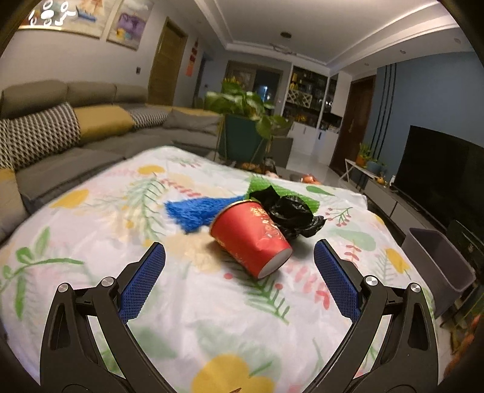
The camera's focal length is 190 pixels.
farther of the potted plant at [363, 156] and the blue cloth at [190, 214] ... the potted plant
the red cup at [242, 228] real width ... 6.2 centimeters
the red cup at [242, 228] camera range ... 20.2 centimeters
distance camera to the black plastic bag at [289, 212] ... 24.7 centimeters
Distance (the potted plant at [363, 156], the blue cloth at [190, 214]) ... 290.7 centimeters
